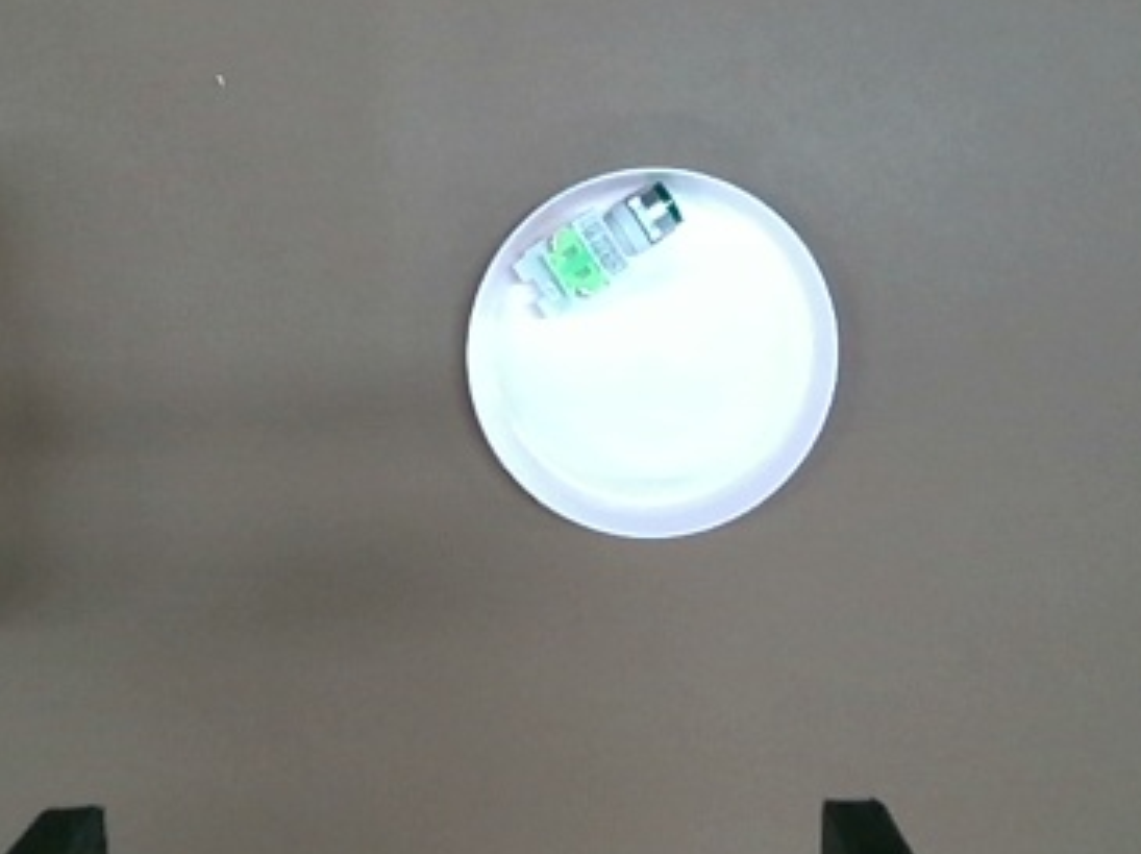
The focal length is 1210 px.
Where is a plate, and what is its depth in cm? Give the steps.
Position in the image: (664, 445)
Endpoints: (467, 355), (839, 355)
Span in the image = 839 - 467 = 372 px
Real span ≈ 18.6 cm
Depth = focal length · real span / span in the image = 1210 · 18.6 / 372 = 60.5 cm
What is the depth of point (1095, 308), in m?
0.615
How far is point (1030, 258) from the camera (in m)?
0.612
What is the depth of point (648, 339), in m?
0.615
